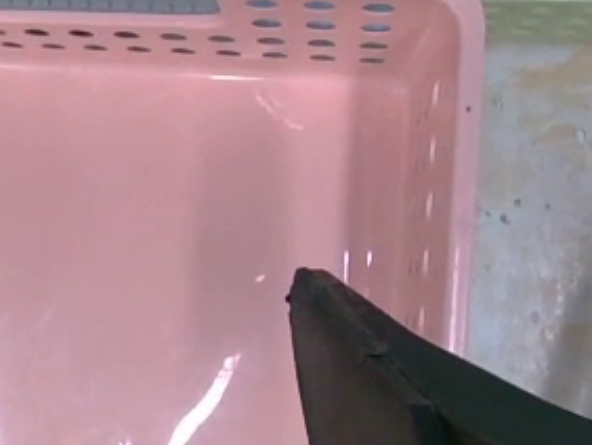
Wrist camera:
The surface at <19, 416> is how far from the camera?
approximately 28.4 cm
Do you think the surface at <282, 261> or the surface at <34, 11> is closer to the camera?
the surface at <34, 11>
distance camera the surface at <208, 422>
approximately 28.2 cm
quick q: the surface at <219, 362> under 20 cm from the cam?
no
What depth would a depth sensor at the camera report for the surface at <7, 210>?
approximately 28.5 cm
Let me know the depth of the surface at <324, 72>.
approximately 27.3 cm
